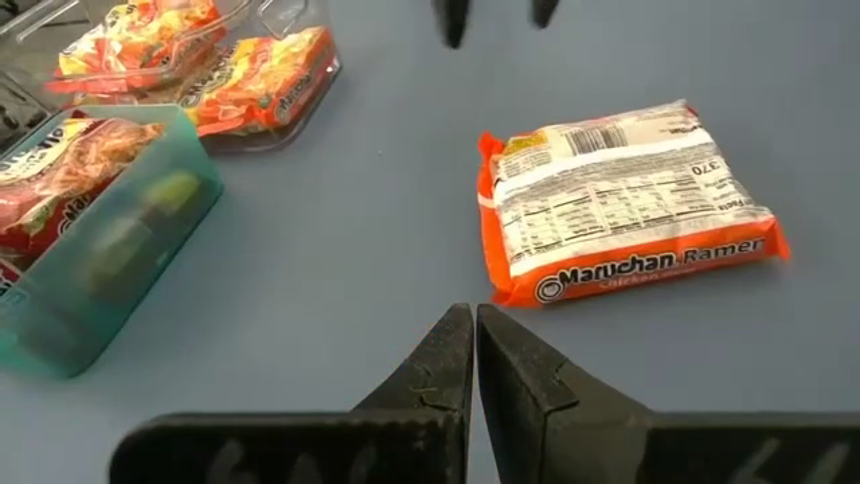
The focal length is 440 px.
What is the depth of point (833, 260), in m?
0.21
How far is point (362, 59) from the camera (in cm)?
42.5
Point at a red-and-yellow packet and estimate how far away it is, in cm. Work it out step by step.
Pixel: (616, 206)
Edges: (481, 225), (734, 177)
Size in the image = sqrt((734 - 481)**2 + (225 - 177)**2) = 258 px
Physical size ~ 12.4 cm
Depth = focal length * physical size / size in the image = 440 * 12.4 / 258 = 21.1 cm
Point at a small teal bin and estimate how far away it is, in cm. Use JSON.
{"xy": [67, 307], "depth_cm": 23.9}
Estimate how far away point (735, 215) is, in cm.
19.5
